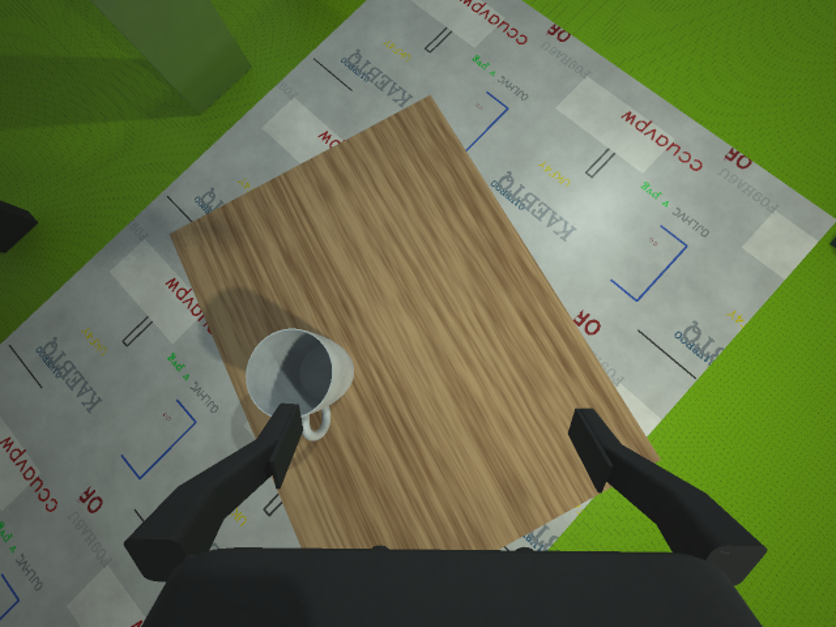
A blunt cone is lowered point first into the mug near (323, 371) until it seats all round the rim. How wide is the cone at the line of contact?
3.4 inches

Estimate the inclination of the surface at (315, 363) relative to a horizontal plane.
0°

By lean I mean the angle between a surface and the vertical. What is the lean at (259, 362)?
1°

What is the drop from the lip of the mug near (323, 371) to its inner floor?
4.3 inches

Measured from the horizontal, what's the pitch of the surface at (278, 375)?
86°

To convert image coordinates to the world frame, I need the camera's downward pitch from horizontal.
80°

